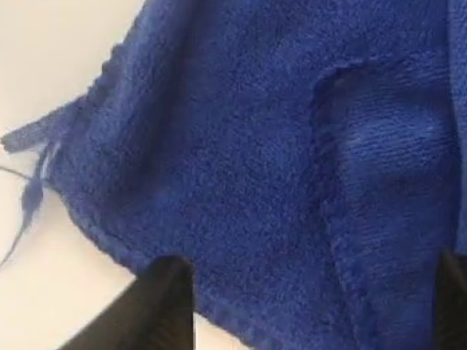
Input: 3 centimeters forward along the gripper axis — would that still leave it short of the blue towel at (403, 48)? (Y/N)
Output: Y
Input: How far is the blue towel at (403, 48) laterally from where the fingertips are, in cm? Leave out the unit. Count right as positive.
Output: 2.3
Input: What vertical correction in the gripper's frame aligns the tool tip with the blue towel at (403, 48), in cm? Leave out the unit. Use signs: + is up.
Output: 3.3
